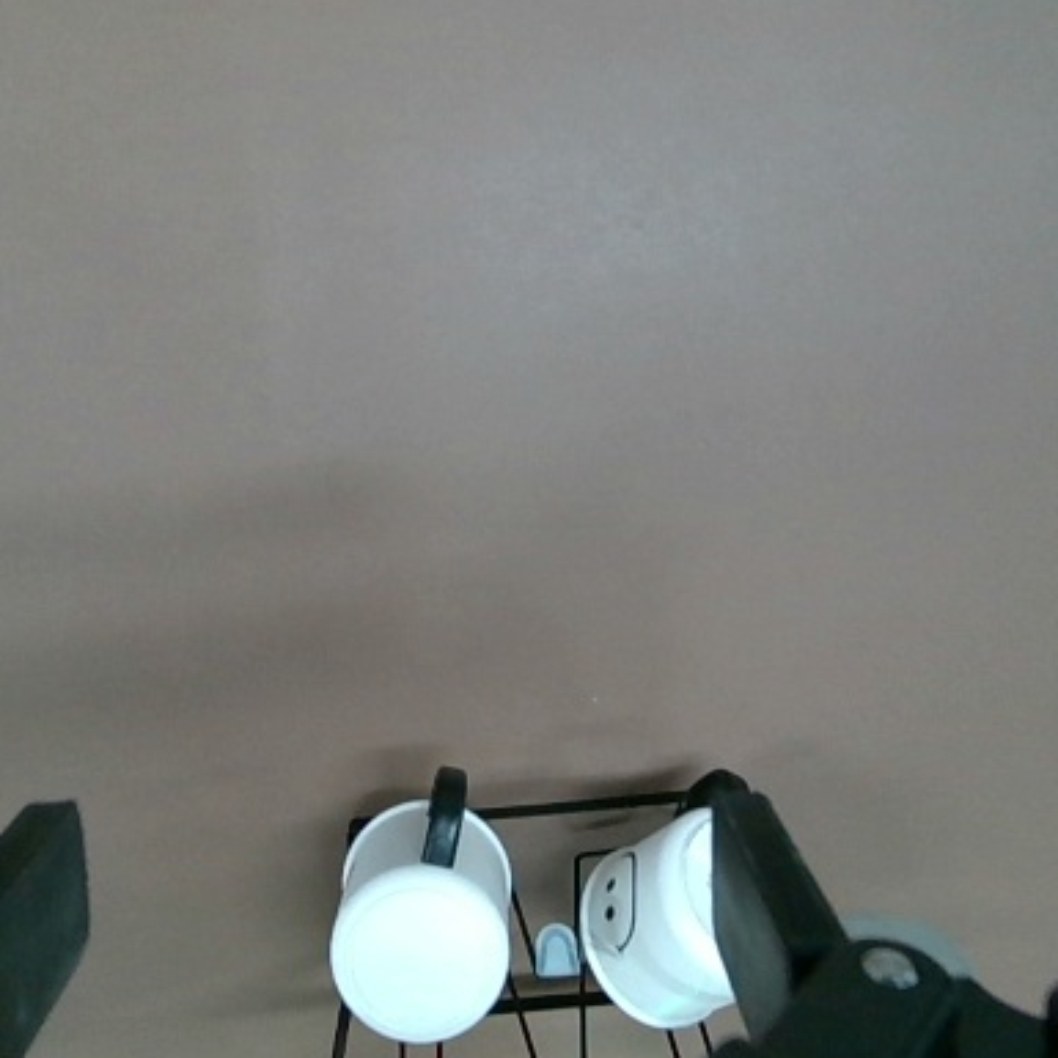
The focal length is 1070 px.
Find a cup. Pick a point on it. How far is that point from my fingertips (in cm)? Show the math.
Where the fingertips would meet: pixel (401, 814), depth ≈ 16.4 cm
Cup: pixel (419, 938), depth ≈ 51.9 cm
Forward = object depth − fingertip depth = 51.9 − 16.4 = 35.5 cm
Right of the fingertips ≈ -1.5 cm
Down from the fingertips ≈ 19.1 cm
Distance = √(forward² + right² + down²) = √(35.5² + (-1.5)² + 19.1²) = 40.3 cm
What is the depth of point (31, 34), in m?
0.61
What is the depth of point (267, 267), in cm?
62.6
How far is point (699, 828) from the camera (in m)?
0.54
